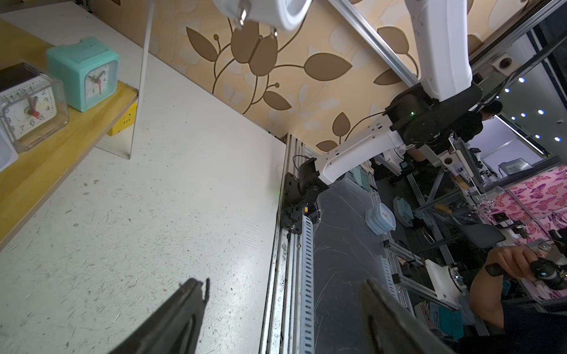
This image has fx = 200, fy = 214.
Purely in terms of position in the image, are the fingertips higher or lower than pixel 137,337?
higher
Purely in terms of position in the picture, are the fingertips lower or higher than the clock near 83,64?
lower
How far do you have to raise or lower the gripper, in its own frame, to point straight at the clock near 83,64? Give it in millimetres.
up 93
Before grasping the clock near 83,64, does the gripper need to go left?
yes
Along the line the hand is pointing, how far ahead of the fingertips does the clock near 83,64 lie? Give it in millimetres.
173
